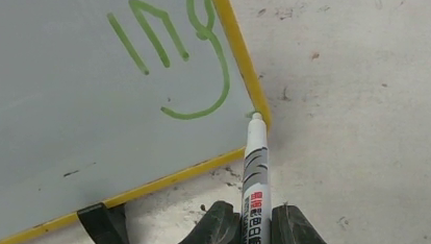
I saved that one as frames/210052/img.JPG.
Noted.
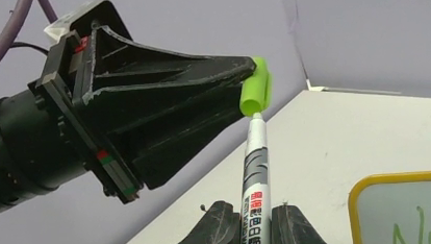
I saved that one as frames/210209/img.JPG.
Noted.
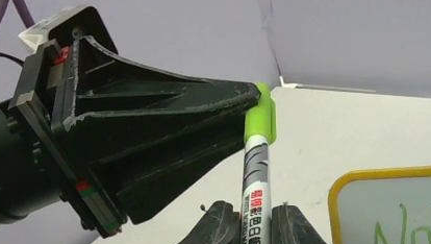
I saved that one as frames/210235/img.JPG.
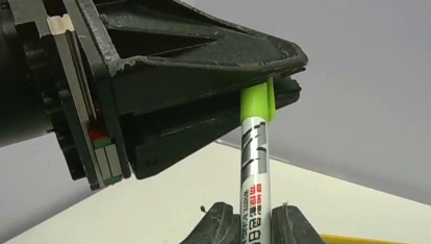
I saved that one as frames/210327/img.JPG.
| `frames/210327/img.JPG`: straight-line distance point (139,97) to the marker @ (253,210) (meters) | 0.057 |
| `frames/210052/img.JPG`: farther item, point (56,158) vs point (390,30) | point (390,30) |
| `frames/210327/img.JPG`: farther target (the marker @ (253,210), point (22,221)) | point (22,221) |
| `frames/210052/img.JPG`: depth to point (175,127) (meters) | 0.207 |
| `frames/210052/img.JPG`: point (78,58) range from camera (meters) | 0.180 |
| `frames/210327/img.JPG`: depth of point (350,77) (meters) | 0.749 |
